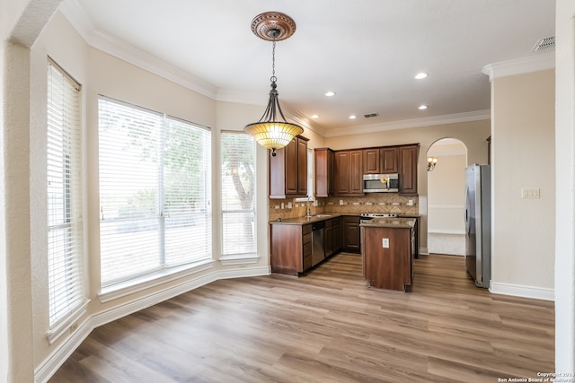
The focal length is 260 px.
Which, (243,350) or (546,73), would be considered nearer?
(243,350)

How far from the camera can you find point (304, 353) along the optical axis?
7.42 ft

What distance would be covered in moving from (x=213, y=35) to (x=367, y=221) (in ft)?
10.7

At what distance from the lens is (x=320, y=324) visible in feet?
9.13

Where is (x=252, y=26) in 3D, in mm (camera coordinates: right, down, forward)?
(-353, -1646, 2590)

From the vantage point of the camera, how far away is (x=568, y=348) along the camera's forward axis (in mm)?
1135

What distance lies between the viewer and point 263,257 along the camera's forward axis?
4.59 m

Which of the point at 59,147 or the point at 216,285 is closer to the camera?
the point at 59,147

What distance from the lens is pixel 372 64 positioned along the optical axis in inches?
136

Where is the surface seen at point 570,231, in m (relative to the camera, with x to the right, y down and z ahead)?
(1.22, 0.17, 1.12)

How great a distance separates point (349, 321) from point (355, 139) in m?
4.93

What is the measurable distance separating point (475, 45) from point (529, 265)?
290 centimetres

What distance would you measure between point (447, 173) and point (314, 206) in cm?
575

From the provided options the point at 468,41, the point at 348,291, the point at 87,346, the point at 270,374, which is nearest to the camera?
the point at 270,374

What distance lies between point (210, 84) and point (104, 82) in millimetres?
1558

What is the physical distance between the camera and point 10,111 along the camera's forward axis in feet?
4.28

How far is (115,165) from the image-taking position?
2.96 meters

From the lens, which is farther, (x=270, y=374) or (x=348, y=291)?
(x=348, y=291)

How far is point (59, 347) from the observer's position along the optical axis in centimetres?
216

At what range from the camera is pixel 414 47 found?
306cm

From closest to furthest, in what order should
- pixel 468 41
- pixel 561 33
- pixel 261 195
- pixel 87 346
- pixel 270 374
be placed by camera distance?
pixel 561 33
pixel 270 374
pixel 87 346
pixel 468 41
pixel 261 195

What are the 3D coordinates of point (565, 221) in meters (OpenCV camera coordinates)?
(1.25, 0.13, 1.17)

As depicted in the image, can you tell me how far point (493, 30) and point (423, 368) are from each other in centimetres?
339
